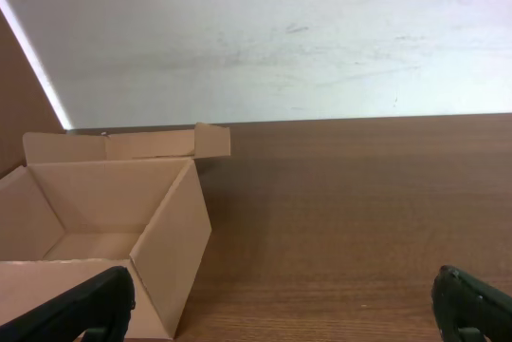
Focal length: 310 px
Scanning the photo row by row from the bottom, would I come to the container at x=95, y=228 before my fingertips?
Nope.
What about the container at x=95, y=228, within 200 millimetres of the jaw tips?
Nope.
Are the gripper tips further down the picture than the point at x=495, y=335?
Nope.
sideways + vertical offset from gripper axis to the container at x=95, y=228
234 millimetres left; 155 millimetres down.
